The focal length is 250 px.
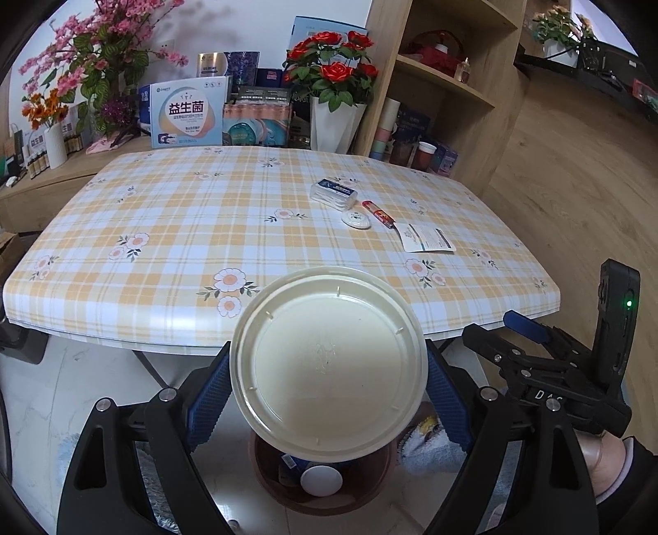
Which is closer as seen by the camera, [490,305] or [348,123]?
[490,305]

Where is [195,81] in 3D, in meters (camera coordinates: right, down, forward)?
(-0.395, -0.578, 0.518)

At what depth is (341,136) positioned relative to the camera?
0.687 meters

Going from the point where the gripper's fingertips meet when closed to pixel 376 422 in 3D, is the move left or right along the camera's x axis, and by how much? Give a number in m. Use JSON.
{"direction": "right", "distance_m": 0.023}

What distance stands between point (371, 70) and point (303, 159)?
35.5cm

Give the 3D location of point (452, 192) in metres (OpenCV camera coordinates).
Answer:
(0.390, -0.253, 0.695)

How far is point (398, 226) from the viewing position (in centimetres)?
42.3

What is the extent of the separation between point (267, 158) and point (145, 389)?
73.7cm

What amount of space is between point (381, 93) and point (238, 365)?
0.749m

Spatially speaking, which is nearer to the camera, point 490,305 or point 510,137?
point 490,305

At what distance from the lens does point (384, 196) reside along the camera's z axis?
0.534 m

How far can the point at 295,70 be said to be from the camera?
519 mm

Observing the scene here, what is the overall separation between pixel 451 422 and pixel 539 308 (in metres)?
0.539

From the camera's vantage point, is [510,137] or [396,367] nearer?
[396,367]

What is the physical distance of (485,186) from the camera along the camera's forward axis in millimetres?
826

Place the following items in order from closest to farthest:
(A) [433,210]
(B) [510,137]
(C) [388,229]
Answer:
(C) [388,229]
(A) [433,210]
(B) [510,137]

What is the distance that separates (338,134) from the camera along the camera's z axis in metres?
0.682

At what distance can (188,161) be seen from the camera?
0.505 m

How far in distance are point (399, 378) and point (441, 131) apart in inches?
45.01

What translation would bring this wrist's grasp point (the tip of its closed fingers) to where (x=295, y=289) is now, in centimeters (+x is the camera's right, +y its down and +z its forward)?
(-1.7, -2.6, 0.4)

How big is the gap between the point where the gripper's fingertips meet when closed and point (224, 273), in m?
0.203

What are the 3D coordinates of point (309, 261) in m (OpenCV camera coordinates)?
(-0.023, -0.015, 0.332)

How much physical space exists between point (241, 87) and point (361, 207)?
2.117 feet

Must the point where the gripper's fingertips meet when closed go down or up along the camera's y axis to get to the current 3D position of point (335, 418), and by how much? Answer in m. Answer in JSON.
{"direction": "down", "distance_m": 0.033}

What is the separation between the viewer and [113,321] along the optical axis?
21.1cm

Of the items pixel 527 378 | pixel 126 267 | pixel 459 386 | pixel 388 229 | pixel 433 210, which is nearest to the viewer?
pixel 459 386

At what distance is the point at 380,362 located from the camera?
117 mm
